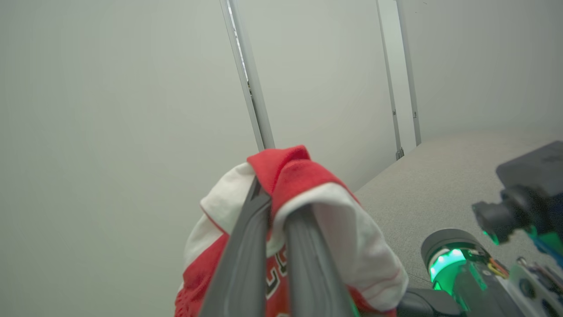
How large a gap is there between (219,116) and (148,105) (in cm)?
19.8

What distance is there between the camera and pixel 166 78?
57.9 cm

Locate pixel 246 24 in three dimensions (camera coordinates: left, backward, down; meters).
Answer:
(0.119, -0.726, -0.440)

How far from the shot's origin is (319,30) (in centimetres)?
95.7

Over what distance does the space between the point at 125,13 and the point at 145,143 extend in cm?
33.0

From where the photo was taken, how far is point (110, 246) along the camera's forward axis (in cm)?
50.3

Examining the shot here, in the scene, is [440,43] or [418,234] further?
[440,43]

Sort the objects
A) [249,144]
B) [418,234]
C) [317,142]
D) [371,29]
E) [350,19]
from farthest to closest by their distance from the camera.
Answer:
[371,29]
[350,19]
[317,142]
[249,144]
[418,234]

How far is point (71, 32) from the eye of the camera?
0.450 metres

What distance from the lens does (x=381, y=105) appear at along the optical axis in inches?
53.07

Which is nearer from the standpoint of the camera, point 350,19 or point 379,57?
point 350,19

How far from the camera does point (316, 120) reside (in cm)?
97.0

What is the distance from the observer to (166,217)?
58.6 cm

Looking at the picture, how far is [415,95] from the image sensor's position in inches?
47.48

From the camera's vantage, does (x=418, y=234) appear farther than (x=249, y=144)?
No

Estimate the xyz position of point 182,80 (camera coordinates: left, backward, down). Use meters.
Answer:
(0.283, -0.607, -0.208)

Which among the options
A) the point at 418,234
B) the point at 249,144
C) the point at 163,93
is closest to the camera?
the point at 418,234

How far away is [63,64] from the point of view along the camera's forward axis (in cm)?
44.4

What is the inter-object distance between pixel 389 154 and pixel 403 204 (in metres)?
0.982

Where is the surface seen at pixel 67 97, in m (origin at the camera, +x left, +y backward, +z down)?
(0.473, -0.449, -0.123)

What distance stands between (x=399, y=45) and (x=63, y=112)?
1.463 meters

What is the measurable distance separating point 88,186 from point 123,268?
22.3 centimetres

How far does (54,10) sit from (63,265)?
56.0 centimetres
